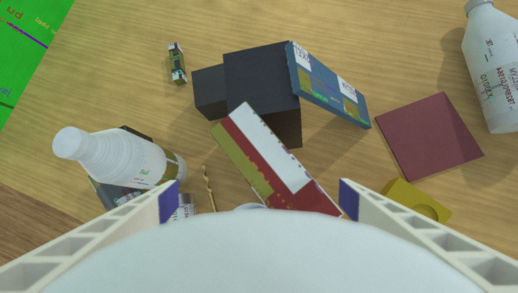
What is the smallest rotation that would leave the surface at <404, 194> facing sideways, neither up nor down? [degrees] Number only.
90
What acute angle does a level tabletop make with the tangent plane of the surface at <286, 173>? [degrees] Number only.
0
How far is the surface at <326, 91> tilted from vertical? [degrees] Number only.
32
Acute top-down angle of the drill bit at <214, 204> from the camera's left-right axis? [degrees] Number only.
71
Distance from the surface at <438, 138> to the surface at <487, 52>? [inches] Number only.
4.7
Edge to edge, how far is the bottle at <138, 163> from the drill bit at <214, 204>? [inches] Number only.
1.0
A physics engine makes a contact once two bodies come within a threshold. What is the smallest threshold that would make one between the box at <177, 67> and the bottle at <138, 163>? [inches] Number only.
4.7
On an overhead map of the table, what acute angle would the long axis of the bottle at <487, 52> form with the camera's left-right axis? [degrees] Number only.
85
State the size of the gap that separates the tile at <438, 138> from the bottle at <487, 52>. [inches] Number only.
0.7
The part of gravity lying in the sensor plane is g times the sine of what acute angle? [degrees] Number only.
18
